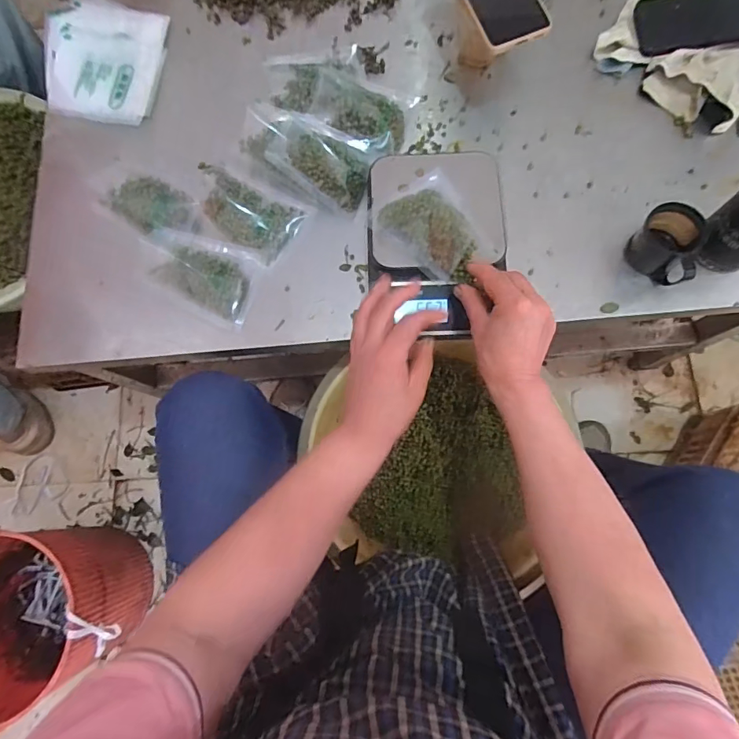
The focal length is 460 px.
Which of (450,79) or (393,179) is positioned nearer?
(393,179)

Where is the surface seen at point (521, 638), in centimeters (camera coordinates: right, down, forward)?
(15.1, 26.8, 45.5)

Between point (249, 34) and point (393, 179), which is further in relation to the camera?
point (249, 34)

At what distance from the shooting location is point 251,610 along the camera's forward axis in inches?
13.56

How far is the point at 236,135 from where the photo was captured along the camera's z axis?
597 mm

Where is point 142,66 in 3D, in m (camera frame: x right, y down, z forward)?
(-0.319, -0.427, 0.643)

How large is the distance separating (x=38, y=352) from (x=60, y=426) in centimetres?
55.7

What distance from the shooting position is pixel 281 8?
2.190 feet

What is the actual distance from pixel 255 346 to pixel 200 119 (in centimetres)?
32.9

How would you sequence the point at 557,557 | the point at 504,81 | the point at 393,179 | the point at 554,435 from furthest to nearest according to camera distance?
the point at 504,81
the point at 393,179
the point at 554,435
the point at 557,557

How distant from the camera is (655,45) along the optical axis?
1.983 ft

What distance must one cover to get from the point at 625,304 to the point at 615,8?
1.447 feet

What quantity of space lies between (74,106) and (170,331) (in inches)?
14.23

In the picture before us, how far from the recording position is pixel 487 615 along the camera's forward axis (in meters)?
0.494

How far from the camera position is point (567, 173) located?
1.900 ft

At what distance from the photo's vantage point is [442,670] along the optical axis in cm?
38.1

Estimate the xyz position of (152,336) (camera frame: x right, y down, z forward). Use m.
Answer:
(-0.259, -0.040, 0.545)

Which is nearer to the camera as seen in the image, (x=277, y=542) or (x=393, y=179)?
(x=277, y=542)

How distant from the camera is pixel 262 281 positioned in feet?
1.801

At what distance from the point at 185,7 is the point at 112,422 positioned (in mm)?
786

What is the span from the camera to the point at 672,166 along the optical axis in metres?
0.580

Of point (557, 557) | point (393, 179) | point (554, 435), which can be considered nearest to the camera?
point (557, 557)

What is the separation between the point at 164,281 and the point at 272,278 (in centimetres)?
12.5
